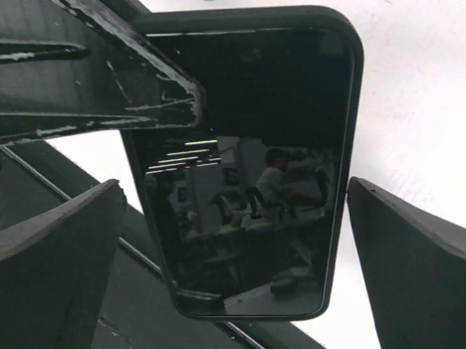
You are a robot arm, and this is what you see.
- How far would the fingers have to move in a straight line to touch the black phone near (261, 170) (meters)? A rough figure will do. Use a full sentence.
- The gap from the gripper tips to the black phone near (261, 170) is around 0.02 metres.
